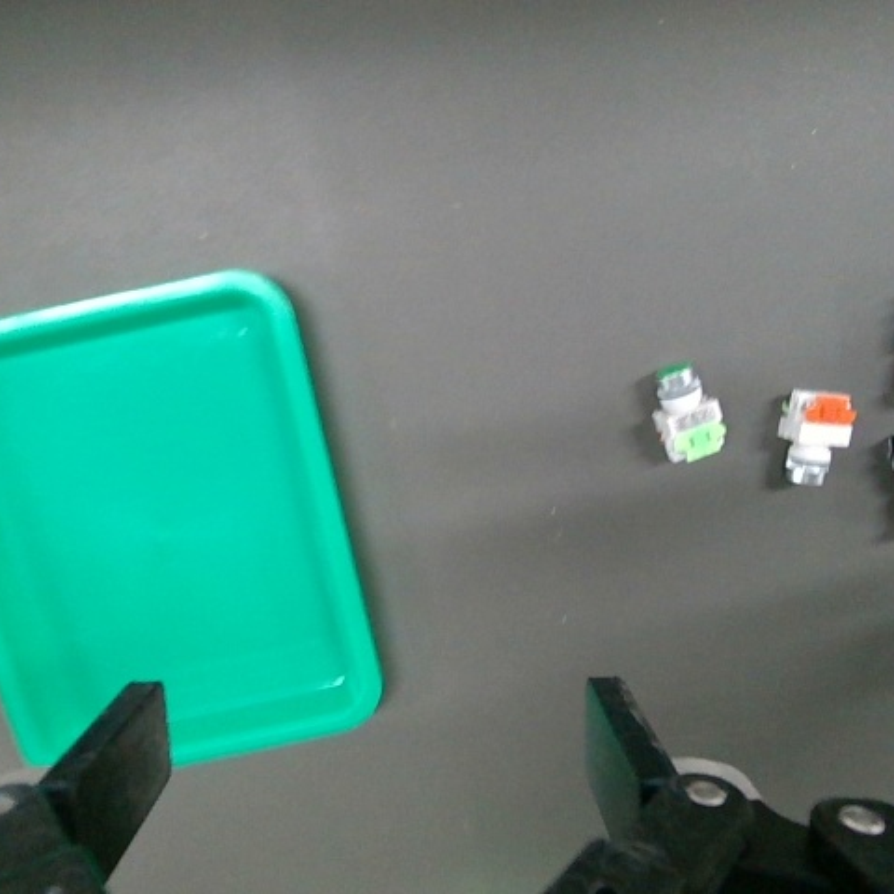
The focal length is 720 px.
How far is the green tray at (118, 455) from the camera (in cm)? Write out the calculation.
Actual size ≈ 33.2 cm
Edges: (77, 302), (188, 760)
Size in pixels = √((188 − 77)² + (760 − 302)²) = 471 px
Depth = focal length × actual size ÷ size in pixels = 720 × 33.2 ÷ 471 = 50.8 cm
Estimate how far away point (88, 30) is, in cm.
44.1
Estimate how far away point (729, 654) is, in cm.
55.6
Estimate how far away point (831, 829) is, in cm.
9.6
